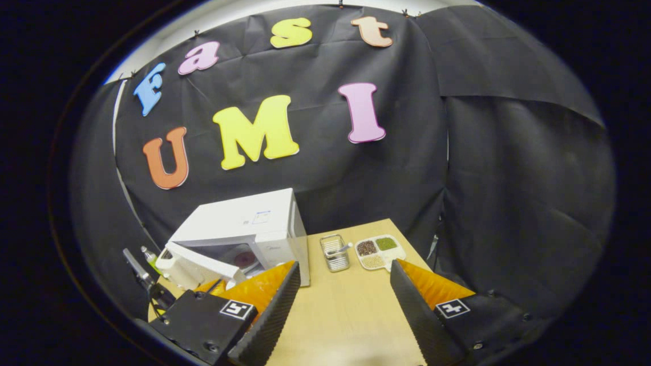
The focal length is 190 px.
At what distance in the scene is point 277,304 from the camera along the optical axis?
8.0cm

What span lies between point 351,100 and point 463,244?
1007 mm

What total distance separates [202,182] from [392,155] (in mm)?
891

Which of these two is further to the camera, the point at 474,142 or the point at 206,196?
the point at 206,196

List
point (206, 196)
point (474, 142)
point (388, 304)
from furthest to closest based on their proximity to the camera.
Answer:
point (206, 196), point (474, 142), point (388, 304)

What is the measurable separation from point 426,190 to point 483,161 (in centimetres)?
36.2

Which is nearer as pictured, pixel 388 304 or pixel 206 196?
pixel 388 304

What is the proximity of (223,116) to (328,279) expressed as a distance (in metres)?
0.84

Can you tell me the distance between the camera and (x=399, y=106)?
0.70 meters

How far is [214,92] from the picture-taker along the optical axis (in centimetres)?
60.8

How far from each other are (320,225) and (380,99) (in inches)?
28.49

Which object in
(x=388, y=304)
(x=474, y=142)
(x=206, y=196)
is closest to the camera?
(x=388, y=304)

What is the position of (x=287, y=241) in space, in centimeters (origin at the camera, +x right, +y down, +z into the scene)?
(-8.9, 14.9, 38.8)

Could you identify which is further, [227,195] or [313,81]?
[227,195]

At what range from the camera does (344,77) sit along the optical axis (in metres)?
0.65

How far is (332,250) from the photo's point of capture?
0.59m

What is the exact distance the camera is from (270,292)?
9.0 cm

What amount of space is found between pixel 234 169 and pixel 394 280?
0.80 metres

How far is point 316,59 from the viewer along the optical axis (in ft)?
2.02

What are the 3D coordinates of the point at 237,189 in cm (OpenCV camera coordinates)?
(-41.2, 2.9, 78.1)

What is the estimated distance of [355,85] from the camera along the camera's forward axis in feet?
2.17

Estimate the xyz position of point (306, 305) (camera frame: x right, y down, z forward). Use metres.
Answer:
(-0.062, 0.386, 0.397)

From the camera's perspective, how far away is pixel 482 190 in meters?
0.59
